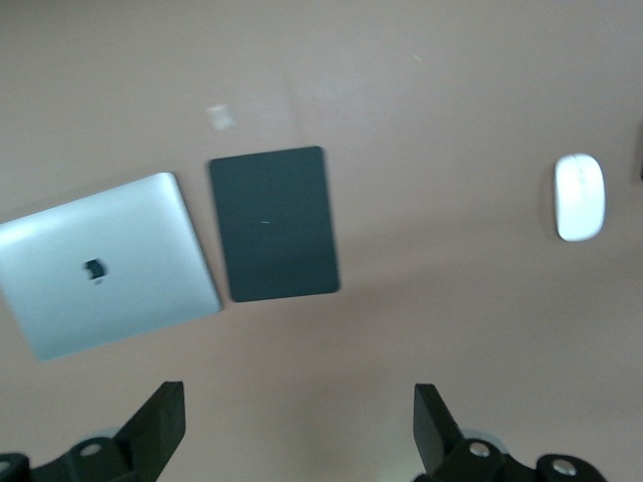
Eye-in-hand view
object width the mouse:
2.6 in.
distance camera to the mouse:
19.8 in.
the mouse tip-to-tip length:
4.6 in.
